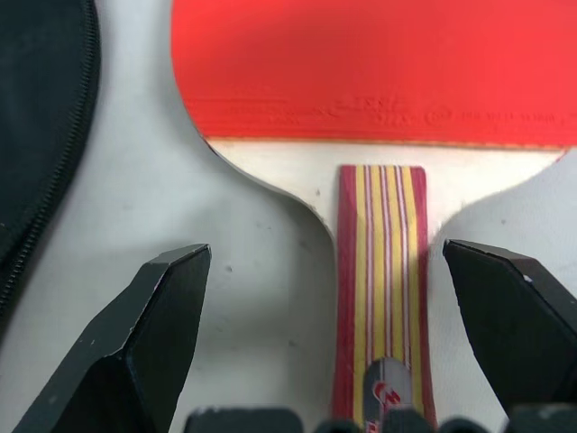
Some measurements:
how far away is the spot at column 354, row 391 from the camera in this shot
The distance between the lens and the spot at column 354, row 391 is 88 mm.
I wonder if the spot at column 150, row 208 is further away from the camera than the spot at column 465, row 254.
Yes.
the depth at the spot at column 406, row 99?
The spot at column 406, row 99 has a depth from the camera of 116 mm.
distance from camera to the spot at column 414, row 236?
The camera's distance to the spot at column 414, row 236 comes out to 99 mm.
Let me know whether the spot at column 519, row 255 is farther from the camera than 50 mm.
Yes.
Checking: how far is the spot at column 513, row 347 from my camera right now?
Looking through the camera, the spot at column 513, row 347 is about 72 mm away.
